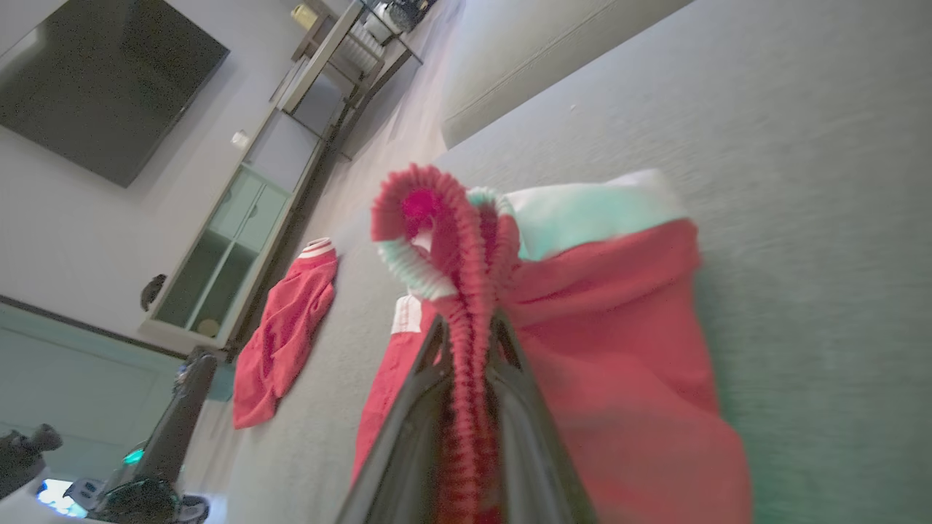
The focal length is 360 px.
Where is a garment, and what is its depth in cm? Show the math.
Pixel: (273, 357)
Endpoints: (239, 428), (328, 239)
Size in the image = sqrt((328 - 239)**2 + (428 - 239)**2) = 209 px
Real size ~ 26.3 cm
Depth = focal length * real size / size in the image = 360 * 26.3 / 209 = 45.3 cm
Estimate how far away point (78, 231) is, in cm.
172.9
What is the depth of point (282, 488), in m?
0.35
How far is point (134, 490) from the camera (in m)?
0.22
